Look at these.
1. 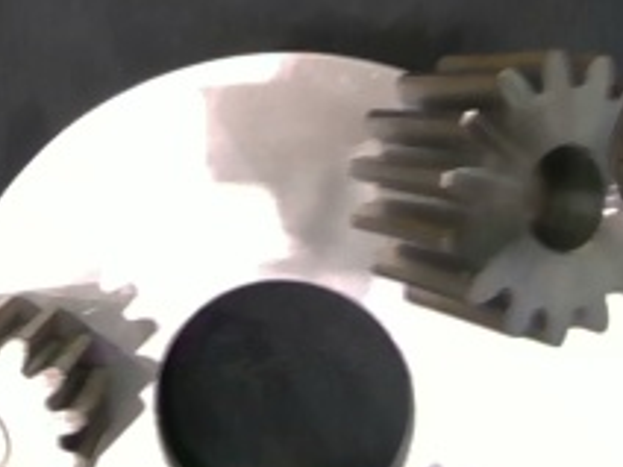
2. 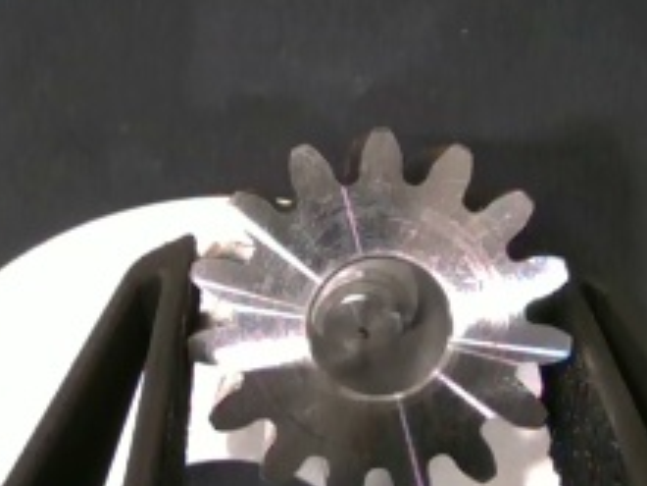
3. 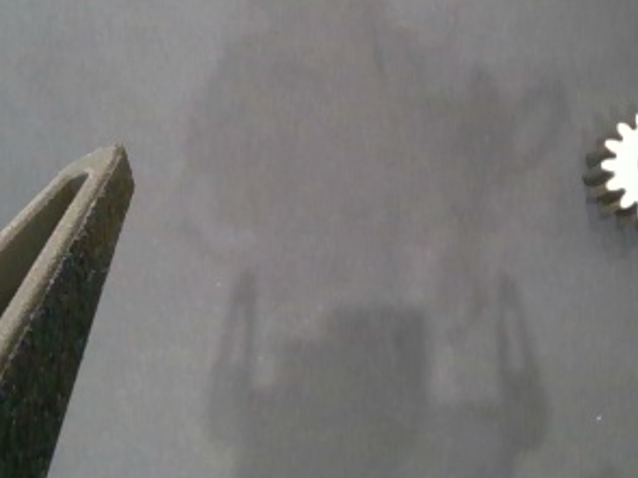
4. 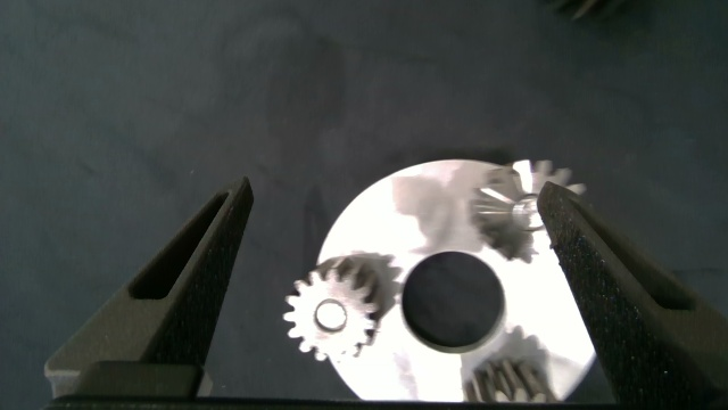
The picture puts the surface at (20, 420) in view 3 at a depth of 8 centimetres.
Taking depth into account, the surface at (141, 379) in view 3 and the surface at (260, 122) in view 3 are 12 centimetres apart.
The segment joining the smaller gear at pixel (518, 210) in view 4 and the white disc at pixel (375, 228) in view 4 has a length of 7 centimetres.
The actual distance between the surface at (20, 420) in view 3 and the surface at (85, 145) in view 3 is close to 24 centimetres.
